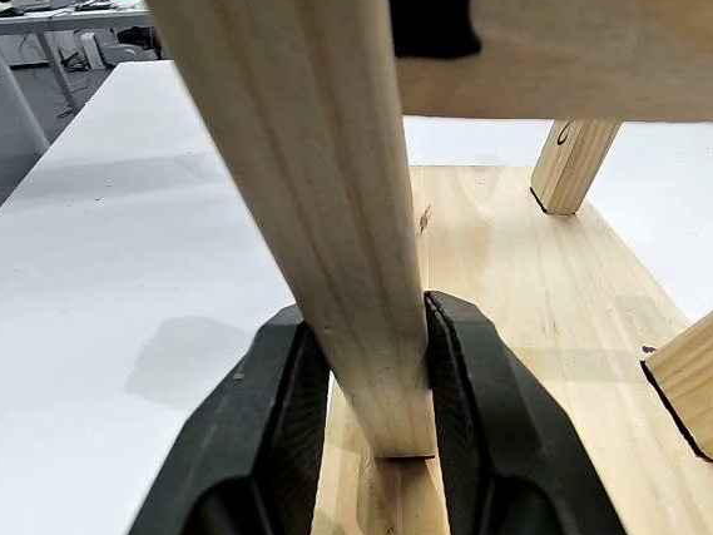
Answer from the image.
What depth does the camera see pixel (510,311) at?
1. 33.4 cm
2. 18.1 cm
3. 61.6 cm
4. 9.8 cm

2.

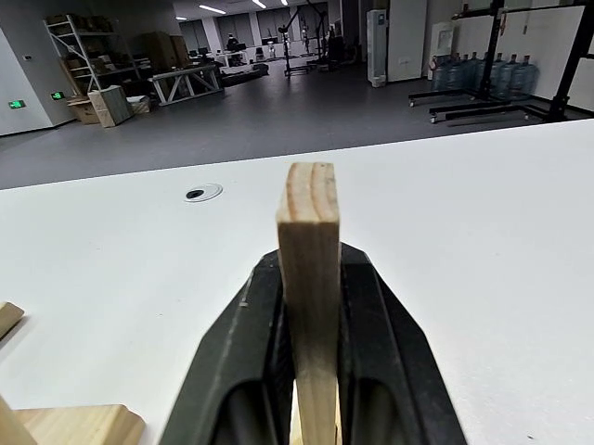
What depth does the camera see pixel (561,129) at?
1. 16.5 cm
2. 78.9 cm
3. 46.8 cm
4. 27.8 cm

3.

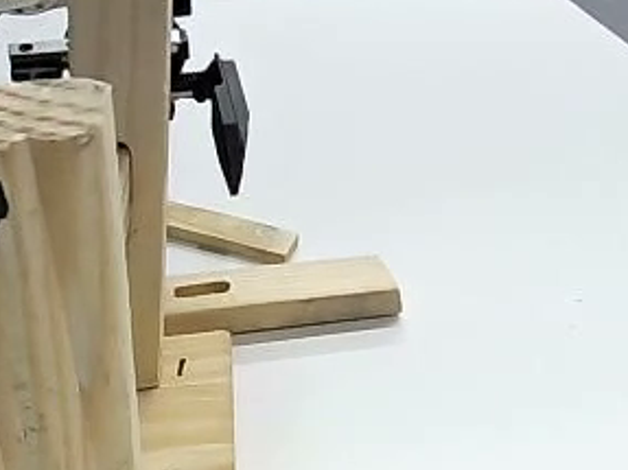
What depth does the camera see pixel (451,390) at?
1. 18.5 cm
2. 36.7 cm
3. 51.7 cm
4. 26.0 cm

2.

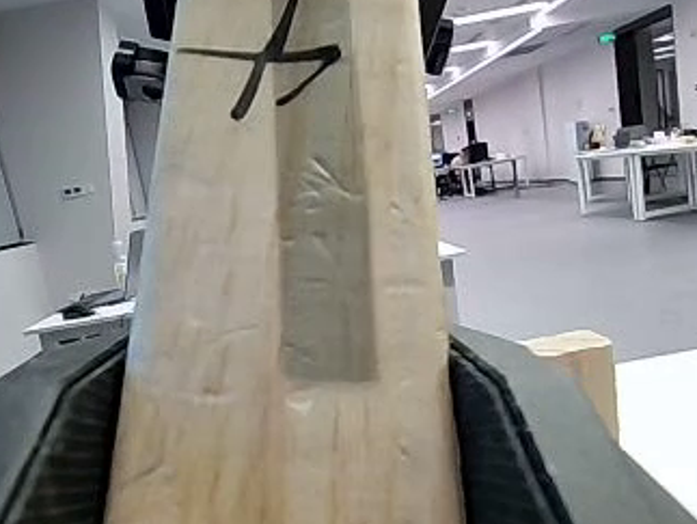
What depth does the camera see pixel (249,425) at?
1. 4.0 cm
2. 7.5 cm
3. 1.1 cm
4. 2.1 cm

2.

